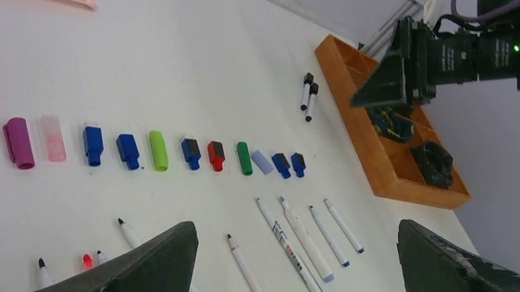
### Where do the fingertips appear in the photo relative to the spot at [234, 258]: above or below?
Above

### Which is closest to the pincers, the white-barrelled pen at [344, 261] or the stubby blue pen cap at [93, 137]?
stubby blue pen cap

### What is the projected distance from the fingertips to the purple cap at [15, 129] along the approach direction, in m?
0.125

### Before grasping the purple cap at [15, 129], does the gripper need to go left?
Yep

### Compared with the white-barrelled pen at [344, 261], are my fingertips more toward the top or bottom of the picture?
Top

